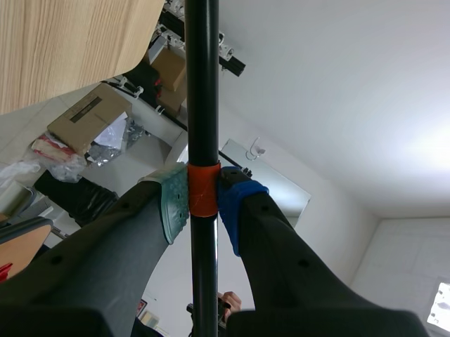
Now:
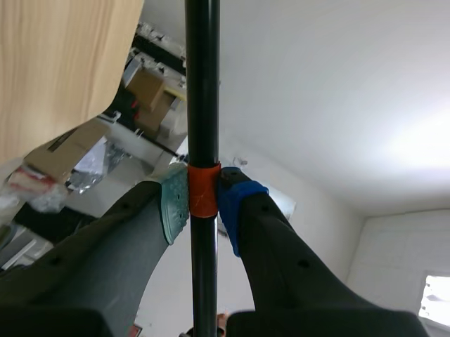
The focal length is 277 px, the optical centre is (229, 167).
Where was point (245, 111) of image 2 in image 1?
[267, 99]
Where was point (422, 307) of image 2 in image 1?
[431, 314]
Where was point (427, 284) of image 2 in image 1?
[439, 292]
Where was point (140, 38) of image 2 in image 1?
[169, 14]
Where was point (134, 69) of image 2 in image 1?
[160, 47]
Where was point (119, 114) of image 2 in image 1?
[142, 89]
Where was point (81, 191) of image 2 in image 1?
[99, 164]
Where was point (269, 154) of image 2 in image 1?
[288, 145]
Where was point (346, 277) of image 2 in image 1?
[353, 276]
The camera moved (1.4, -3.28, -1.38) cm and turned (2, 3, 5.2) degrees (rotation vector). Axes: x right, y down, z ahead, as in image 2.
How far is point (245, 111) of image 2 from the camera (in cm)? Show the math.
Match in image 1: (267, 99)
Lens distortion: small
Corrected for the turn = (267, 99) rotated by (-2, -3, -5.2) degrees = (246, 107)
Parallax in y = 107 - 111 = -4 px, too small to triangulate
Depth ≈ 206.4 cm
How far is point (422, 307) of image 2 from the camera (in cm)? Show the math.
Match in image 1: (431, 314)
Lens distortion: small
Corrected for the turn = (431, 314) rotated by (-2, -3, -5.2) degrees = (425, 303)
Parallax in y = 303 - 307 = -4 px, too small to triangulate
Depth ≈ 166.5 cm
